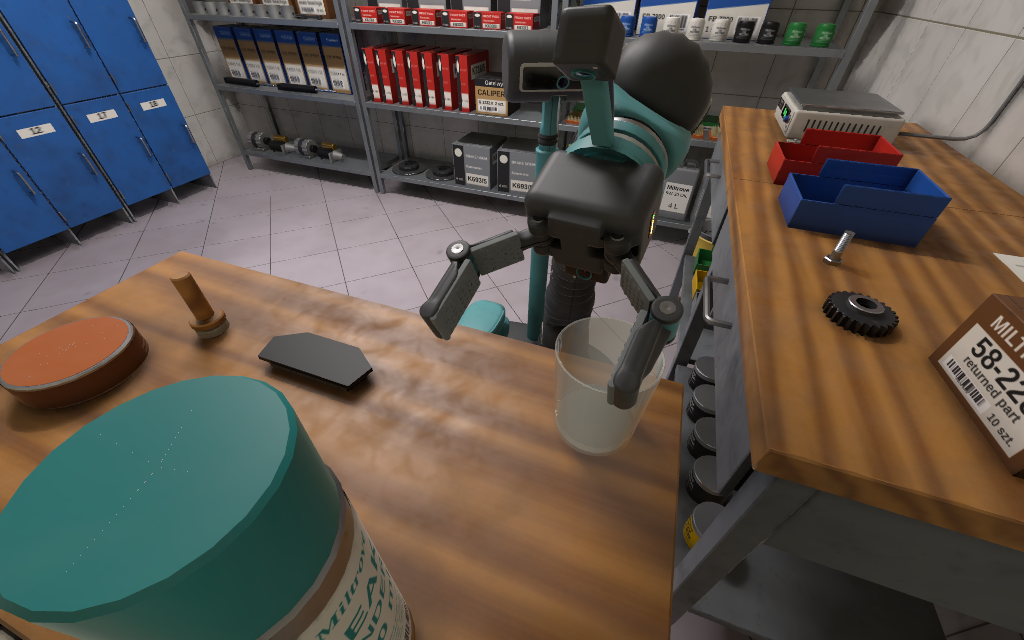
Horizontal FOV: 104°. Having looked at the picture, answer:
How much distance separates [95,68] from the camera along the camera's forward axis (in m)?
2.165

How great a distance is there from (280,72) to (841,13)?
10.545 feet

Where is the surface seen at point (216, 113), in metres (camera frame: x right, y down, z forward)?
(-2.373, -1.658, 3.202)

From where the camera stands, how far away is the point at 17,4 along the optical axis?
1867 mm

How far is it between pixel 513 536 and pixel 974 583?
20.46 inches

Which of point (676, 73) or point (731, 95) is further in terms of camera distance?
point (731, 95)

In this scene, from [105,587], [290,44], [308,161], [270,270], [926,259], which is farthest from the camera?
[308,161]

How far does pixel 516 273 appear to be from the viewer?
214.1 centimetres

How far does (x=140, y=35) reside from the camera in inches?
90.91

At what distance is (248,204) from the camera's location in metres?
2.733

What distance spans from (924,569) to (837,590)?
0.521 meters

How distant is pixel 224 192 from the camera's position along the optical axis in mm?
2876

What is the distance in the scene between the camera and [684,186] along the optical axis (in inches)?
85.52

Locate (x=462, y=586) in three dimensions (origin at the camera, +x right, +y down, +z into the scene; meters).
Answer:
(-0.033, 0.178, 0.266)

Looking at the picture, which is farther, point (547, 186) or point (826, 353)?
point (826, 353)

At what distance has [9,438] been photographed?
1.132ft

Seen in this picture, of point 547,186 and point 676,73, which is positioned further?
point 676,73

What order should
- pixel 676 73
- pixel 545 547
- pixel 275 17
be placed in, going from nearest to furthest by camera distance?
pixel 676 73, pixel 545 547, pixel 275 17

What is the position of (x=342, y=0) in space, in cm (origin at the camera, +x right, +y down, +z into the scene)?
(-92.4, -174.2, 217.3)

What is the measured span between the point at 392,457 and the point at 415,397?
64mm

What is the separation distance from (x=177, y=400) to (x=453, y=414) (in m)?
0.267

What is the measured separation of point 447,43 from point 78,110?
2.048 meters

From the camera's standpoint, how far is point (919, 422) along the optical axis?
0.418 m
